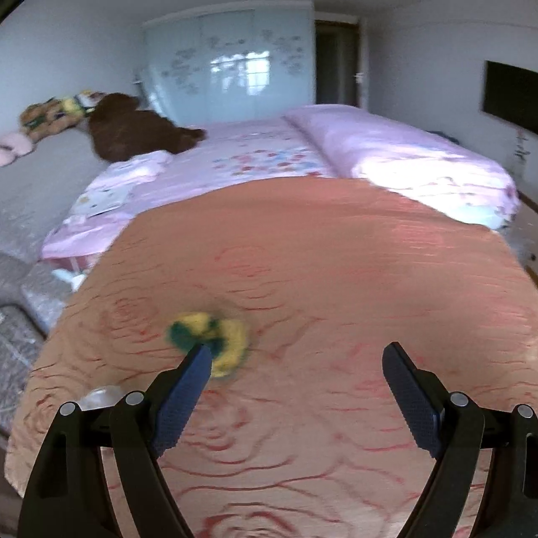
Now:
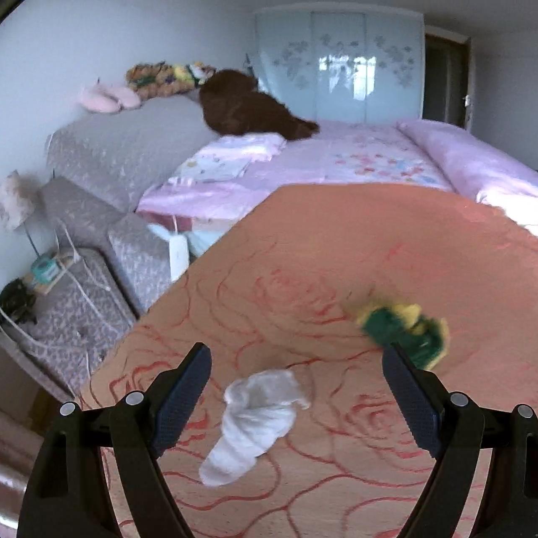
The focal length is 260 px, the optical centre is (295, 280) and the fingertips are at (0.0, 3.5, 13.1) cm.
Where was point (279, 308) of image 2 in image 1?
[117, 334]
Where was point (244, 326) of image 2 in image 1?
[94, 355]
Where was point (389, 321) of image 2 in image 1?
[178, 331]
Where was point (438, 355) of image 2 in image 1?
[221, 356]
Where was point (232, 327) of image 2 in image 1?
[87, 357]
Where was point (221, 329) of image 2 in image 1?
[80, 361]
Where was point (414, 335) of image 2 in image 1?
[207, 339]
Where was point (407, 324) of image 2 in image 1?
[195, 331]
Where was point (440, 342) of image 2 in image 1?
[225, 343]
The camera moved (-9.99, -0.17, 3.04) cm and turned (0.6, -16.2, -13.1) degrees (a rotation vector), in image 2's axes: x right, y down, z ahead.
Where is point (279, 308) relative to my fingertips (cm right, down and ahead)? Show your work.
Same point in image 1: (117, 334)
Lens distortion: too large to triangulate
Depth by eye ≈ 20.7 cm
Right of the camera = (x - centre x) * depth / focal length = (279 - 295) * 20.7 / 260 = -1.3 cm
Down from the camera = (y - centre y) * depth / focal length = (308 - 280) * 20.7 / 260 = 2.2 cm
Offset = (right, down, depth) - fingertips = (-1.3, 2.2, 20.7) - (0.0, 3.5, 13.1) = (-1.3, -1.3, 7.6) cm
Between the fingers? no
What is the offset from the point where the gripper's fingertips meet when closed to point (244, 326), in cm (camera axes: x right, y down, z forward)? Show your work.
Same point in image 1: (94, 355)
Lens distortion: too large to triangulate
Depth by eye ≈ 19.4 cm
Right of the camera = (x - centre x) * depth / focal length = (244 - 295) * 19.4 / 260 = -3.8 cm
Down from the camera = (y - centre y) * depth / focal length = (326 - 280) * 19.4 / 260 = 3.4 cm
Offset = (right, down, depth) - fingertips = (-3.8, 3.4, 19.4) - (0.0, 3.5, 13.1) = (-3.8, -0.1, 6.3) cm
Between the fingers? no
